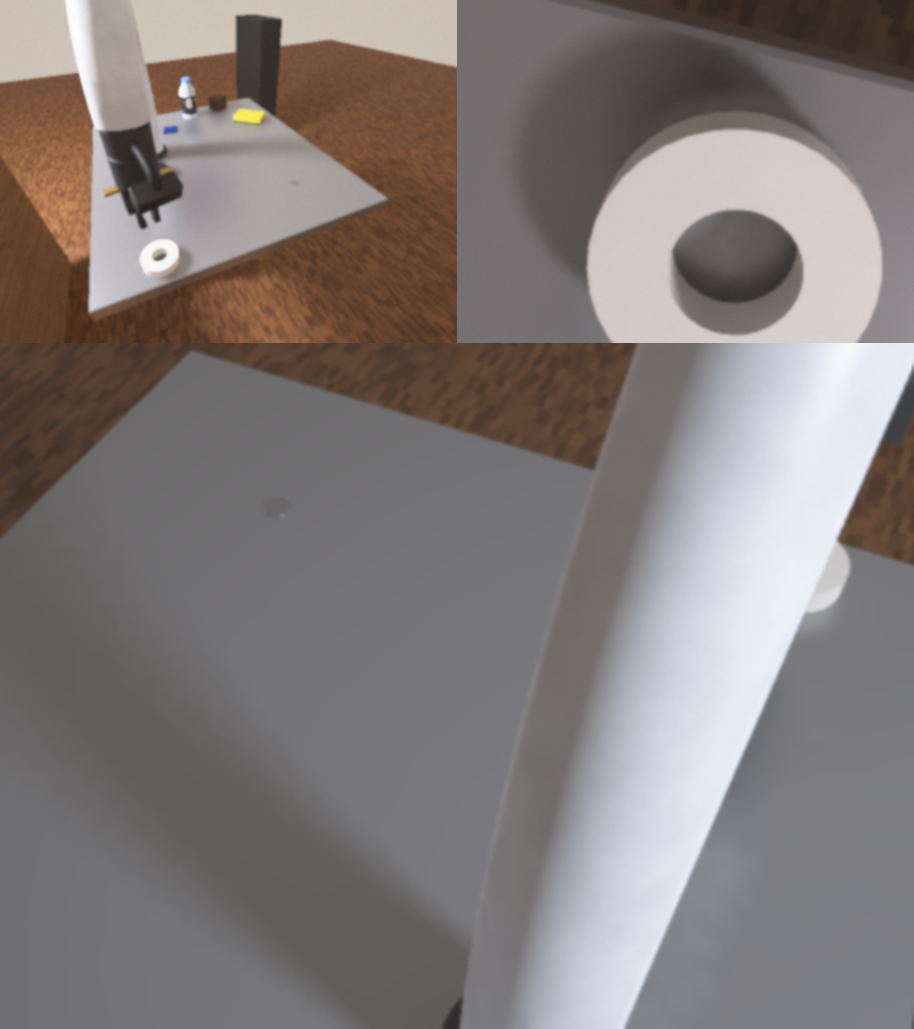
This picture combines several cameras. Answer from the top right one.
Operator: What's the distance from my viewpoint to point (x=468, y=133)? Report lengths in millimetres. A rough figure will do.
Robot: about 224 mm
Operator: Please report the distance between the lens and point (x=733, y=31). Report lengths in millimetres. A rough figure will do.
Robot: about 226 mm
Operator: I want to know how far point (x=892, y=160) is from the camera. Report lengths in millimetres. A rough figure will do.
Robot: about 221 mm
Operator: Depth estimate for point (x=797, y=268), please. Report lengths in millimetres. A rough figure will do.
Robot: about 223 mm
